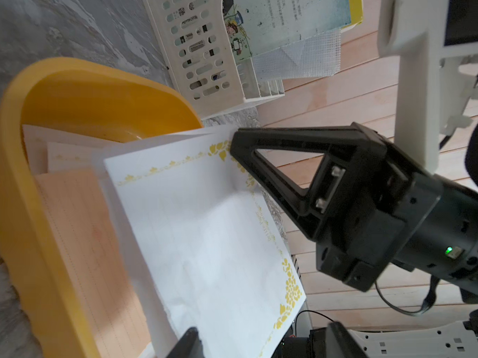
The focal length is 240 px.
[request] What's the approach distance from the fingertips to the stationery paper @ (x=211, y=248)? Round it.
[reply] Approx. 5cm.
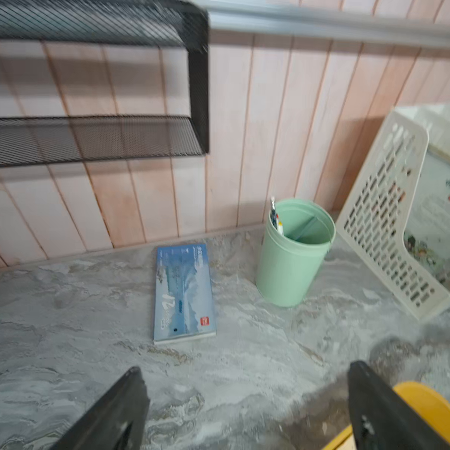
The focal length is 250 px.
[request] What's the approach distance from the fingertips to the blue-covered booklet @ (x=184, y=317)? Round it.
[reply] Approx. 24cm.
